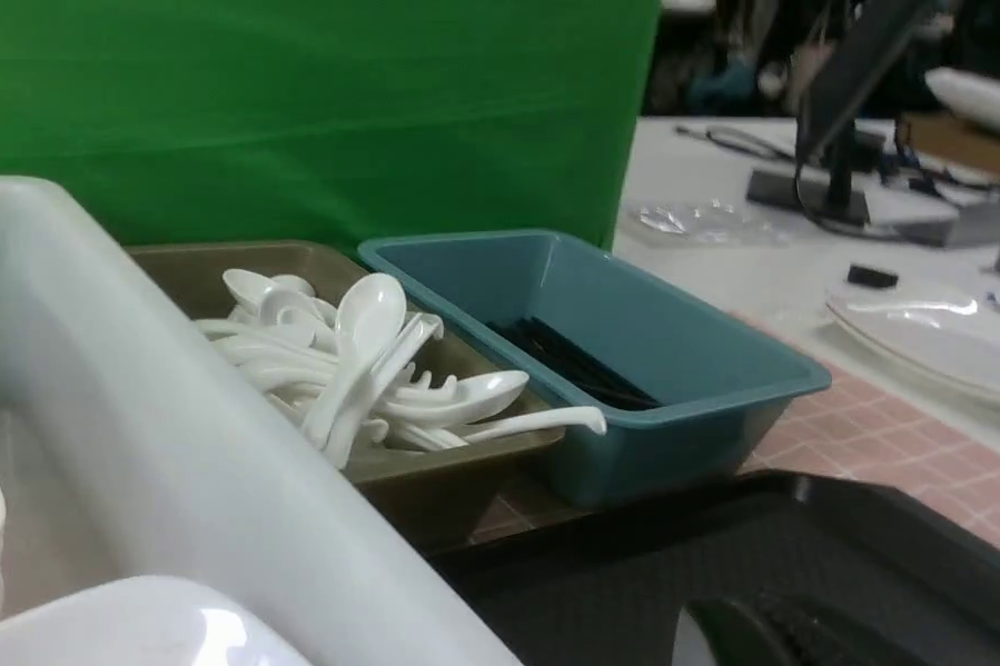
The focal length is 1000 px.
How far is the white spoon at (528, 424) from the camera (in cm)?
54.4
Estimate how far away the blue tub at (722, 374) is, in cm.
72.6
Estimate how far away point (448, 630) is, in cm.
30.5
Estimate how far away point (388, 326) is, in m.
0.570
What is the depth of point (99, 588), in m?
0.349
